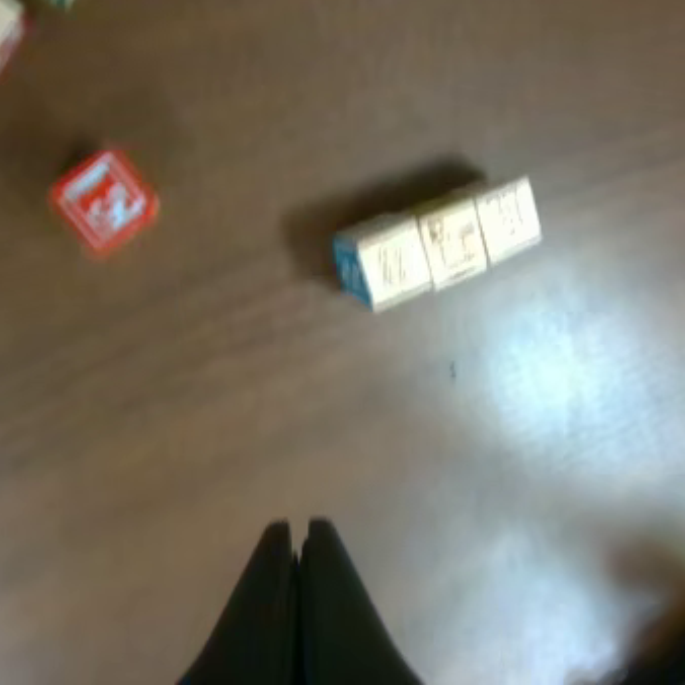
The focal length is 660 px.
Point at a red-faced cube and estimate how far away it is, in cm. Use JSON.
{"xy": [104, 197], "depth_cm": 24.6}
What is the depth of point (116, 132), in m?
0.27
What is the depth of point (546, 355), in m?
0.37
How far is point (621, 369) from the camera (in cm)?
38.8
